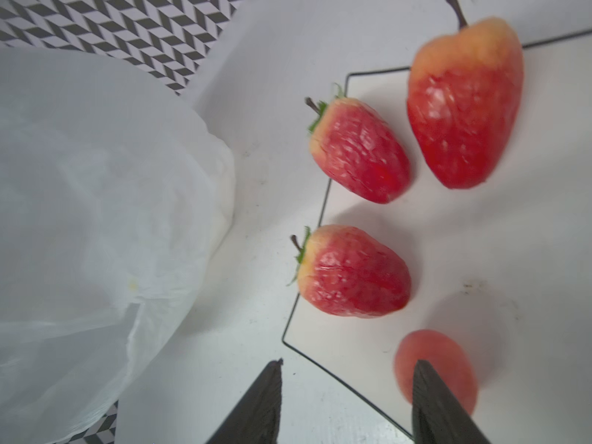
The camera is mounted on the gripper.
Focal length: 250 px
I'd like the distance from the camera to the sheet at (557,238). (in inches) around 4.2 inches
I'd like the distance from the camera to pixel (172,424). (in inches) around 13.9 inches
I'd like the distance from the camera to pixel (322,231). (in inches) around 6.2 inches
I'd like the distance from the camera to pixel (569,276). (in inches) around 4.0 inches
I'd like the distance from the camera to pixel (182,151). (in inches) around 9.5 inches
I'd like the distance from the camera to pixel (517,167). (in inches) around 4.8 inches
